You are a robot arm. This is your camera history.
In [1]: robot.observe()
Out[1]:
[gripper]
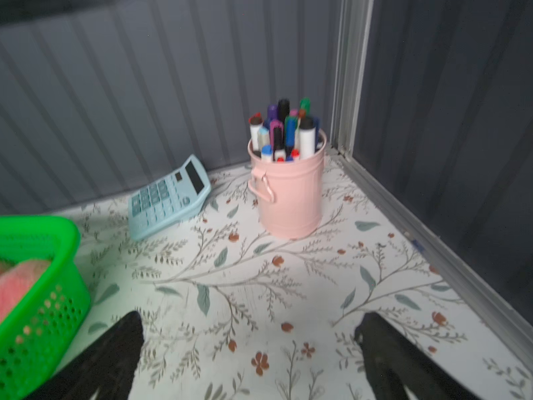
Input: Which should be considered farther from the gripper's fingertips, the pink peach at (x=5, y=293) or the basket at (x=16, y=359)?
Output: pink peach
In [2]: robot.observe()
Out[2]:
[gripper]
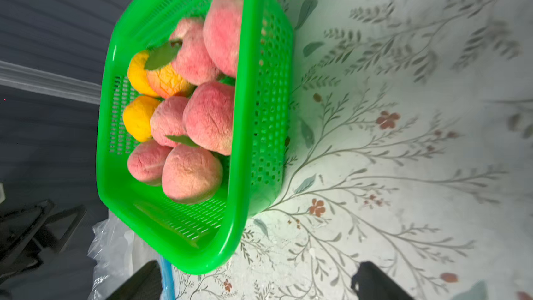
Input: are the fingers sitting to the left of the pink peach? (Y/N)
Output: N.
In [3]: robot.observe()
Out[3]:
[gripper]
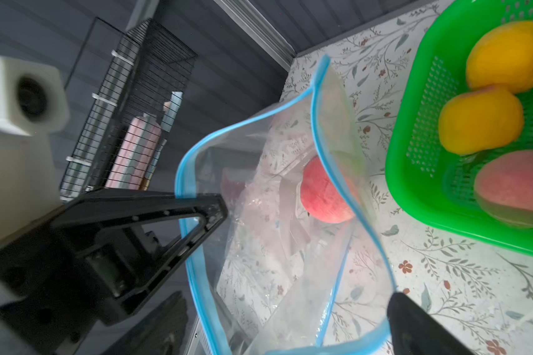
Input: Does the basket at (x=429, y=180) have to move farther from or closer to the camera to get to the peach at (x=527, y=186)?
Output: closer
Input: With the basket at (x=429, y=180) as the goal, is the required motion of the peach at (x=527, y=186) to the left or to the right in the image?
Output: left
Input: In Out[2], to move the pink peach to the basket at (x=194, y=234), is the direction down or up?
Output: down
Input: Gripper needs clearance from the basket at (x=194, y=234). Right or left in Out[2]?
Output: right
